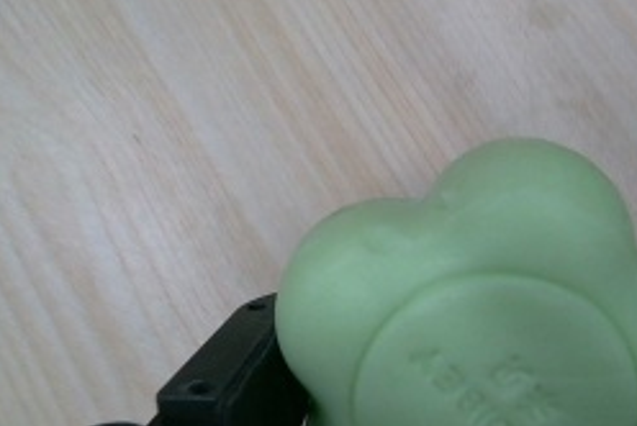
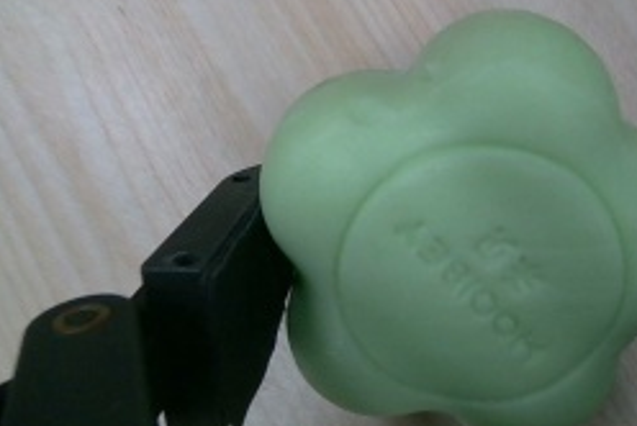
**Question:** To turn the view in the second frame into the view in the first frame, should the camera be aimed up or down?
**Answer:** Up.

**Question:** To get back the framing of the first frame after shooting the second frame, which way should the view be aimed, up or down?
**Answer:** Up.

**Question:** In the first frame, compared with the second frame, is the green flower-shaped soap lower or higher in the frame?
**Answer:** Lower.

